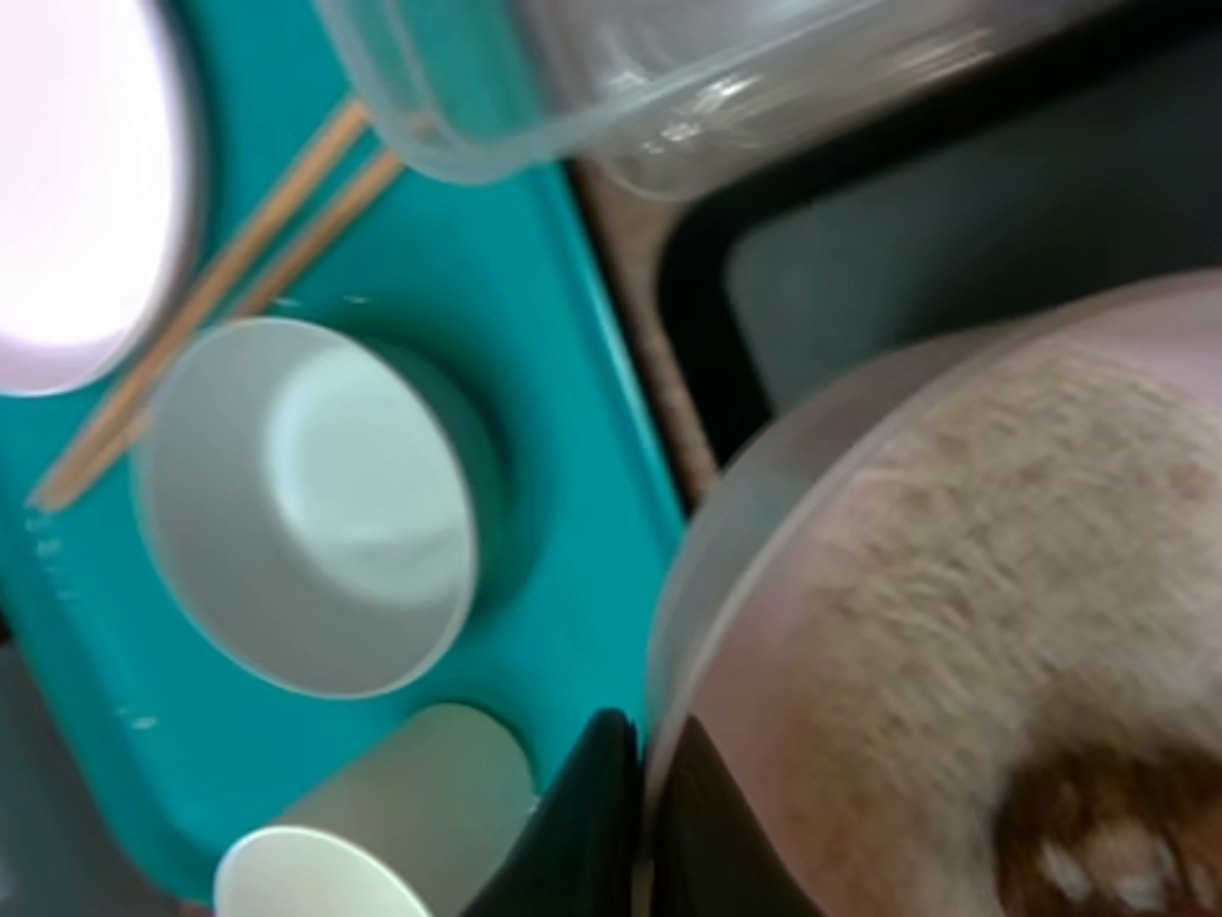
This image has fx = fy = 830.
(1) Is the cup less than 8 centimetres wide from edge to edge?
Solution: no
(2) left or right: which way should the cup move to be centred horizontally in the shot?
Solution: right
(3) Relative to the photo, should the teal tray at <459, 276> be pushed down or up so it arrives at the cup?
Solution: down
